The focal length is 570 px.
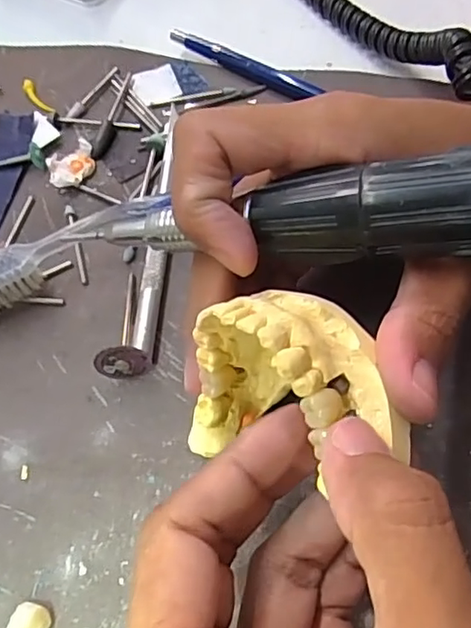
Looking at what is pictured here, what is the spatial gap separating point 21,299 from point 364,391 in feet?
0.48

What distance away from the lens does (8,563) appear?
186 mm

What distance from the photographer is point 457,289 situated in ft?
0.48

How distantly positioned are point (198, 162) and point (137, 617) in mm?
106

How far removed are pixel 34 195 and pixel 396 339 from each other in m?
0.19

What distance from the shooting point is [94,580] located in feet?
0.59

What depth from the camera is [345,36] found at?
302 mm

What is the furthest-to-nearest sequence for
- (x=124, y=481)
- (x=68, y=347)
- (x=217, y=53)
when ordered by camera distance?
(x=217, y=53)
(x=68, y=347)
(x=124, y=481)

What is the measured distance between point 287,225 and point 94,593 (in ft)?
0.40

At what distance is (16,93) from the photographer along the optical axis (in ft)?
1.00

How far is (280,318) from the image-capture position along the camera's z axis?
0.466 feet

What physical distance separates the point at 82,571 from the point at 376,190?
14.2cm

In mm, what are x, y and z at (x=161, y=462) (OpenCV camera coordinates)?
(-23, 49, 195)

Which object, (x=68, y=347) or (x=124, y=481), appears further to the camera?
(x=68, y=347)

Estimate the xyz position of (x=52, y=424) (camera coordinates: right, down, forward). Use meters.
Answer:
(-0.061, 0.038, 0.208)

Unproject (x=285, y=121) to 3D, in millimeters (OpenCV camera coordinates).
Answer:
(14, -53, 153)

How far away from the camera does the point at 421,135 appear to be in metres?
0.15

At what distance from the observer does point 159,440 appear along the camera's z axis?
19.9 cm

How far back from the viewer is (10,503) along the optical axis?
196 millimetres

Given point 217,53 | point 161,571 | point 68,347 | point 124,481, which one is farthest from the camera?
point 217,53

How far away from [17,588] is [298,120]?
15.9cm
